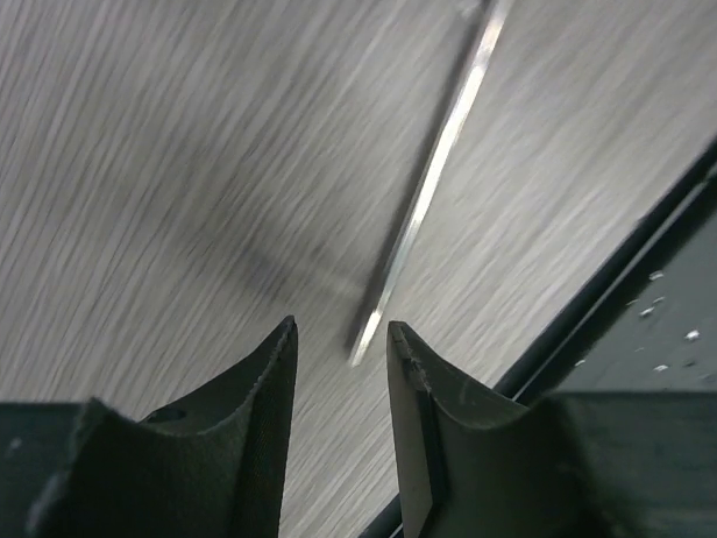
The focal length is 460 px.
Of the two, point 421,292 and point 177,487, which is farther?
point 421,292

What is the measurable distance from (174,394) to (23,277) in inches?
2.50

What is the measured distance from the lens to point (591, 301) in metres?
0.181

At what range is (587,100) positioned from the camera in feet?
0.480

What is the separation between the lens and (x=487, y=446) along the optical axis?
47 millimetres

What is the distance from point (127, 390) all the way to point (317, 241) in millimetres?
90

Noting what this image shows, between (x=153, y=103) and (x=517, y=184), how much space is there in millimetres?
117

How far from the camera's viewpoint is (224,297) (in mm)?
157

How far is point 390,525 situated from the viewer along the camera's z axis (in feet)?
0.717

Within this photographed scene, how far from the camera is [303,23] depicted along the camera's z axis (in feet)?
0.415

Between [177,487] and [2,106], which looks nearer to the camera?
[177,487]

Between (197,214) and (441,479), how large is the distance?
4.36 inches

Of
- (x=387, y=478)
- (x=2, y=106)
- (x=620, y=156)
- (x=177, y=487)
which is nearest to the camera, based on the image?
(x=177, y=487)

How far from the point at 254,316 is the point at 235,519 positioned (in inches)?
3.88

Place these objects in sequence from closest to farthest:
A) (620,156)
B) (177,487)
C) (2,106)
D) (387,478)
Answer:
1. (177,487)
2. (2,106)
3. (620,156)
4. (387,478)

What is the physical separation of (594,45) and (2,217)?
18.8cm

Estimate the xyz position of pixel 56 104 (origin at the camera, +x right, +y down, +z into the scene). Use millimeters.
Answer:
(-84, -46, 126)

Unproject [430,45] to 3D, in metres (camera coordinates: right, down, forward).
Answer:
(0.021, -0.065, 0.134)

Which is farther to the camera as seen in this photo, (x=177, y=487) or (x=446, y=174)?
(x=446, y=174)

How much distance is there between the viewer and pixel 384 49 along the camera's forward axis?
0.132 metres

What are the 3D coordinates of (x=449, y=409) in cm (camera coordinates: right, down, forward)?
(1.5, 2.3, 7.5)

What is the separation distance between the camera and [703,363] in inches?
7.78

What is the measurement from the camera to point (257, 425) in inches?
3.03
